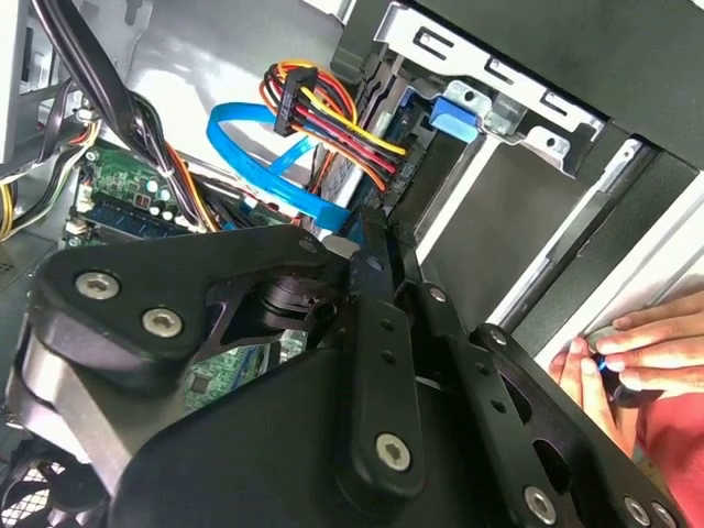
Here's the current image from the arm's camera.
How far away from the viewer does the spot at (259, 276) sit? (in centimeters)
9.6cm.

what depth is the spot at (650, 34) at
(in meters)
0.128m.

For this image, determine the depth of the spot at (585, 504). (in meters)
0.082m.

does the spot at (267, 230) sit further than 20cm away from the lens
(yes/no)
No.

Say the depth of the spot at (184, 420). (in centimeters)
6.2cm.

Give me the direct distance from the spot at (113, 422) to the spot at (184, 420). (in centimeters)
1.0cm.

